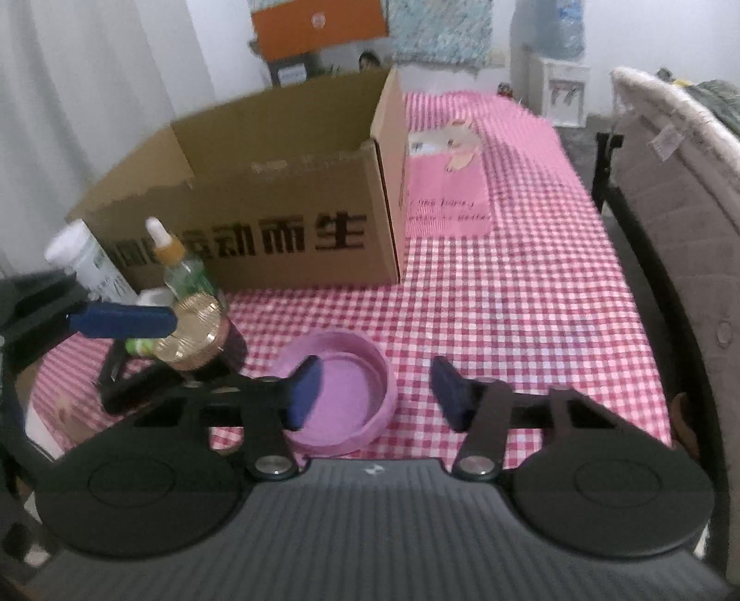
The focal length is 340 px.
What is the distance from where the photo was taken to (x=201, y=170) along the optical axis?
0.42m

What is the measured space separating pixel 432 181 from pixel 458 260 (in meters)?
0.12

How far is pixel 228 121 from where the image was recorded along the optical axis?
38.2 centimetres

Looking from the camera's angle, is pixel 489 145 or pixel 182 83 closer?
pixel 489 145

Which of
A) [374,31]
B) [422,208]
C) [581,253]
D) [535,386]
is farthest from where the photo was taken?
[374,31]

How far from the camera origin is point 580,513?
40 millimetres

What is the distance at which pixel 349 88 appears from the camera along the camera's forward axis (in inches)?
13.65

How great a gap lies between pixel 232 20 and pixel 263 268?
1.90m

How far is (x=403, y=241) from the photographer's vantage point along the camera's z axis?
27.0 centimetres

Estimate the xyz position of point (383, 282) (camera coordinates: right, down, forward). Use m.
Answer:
(0.005, -0.004, 0.251)

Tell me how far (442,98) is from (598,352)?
510 millimetres

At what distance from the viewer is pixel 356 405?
19.3 cm

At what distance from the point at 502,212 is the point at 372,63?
1.02 metres

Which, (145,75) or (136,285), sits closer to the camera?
(136,285)

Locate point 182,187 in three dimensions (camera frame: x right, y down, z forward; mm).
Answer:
(-131, -67, 199)

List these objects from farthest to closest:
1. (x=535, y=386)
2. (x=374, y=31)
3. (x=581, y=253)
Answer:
1. (x=374, y=31)
2. (x=581, y=253)
3. (x=535, y=386)

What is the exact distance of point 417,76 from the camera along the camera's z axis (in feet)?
5.40

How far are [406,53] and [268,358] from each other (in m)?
1.88

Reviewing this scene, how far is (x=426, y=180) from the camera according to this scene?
353 mm

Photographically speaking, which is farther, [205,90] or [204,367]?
[205,90]

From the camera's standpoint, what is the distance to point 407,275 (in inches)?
10.32

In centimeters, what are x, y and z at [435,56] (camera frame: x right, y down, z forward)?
(31.3, -123.4, 152.2)

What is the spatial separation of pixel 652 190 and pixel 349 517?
685 millimetres
